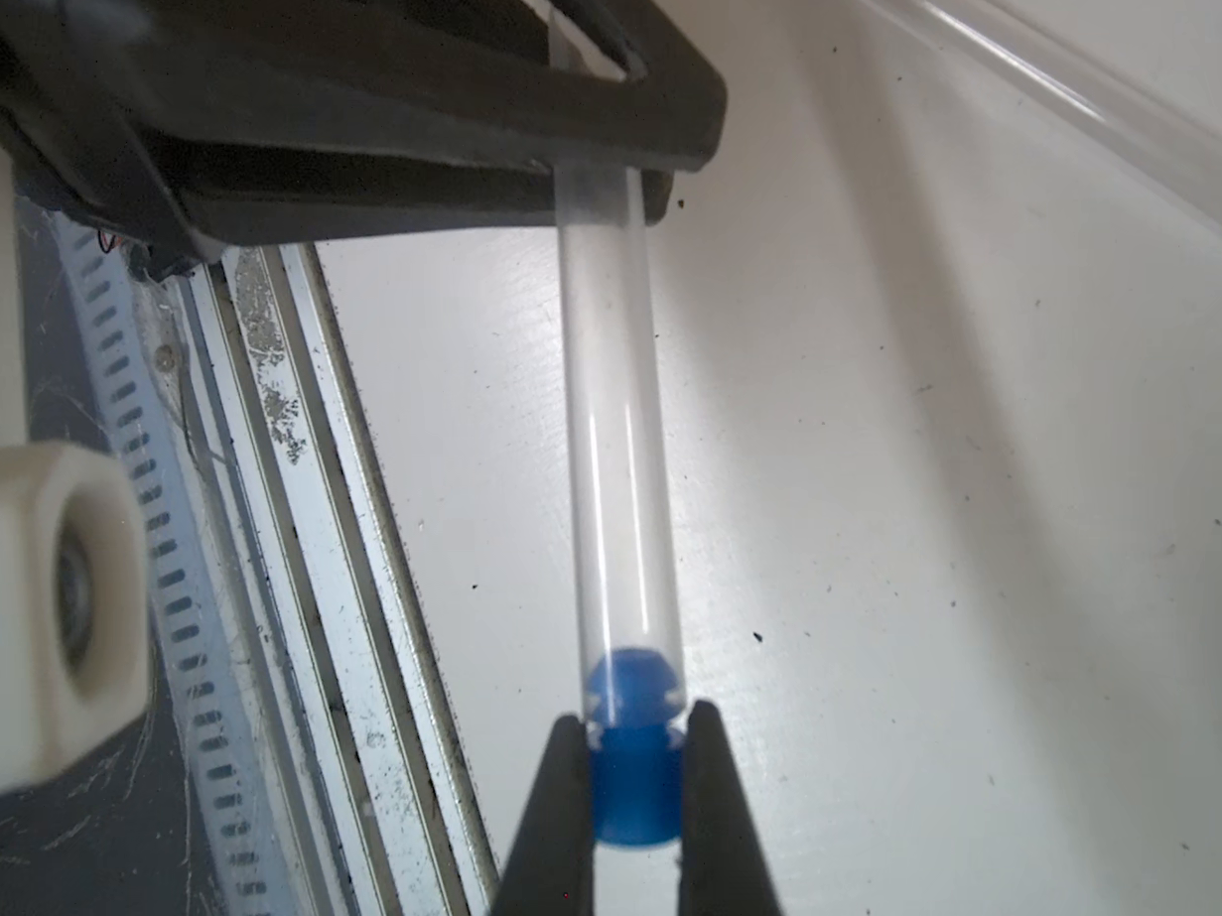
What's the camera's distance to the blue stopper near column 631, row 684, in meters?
0.089m
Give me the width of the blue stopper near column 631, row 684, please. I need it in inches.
0.5in
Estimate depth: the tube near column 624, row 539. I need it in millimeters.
94mm
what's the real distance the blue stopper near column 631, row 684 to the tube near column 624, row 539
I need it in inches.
0.7in
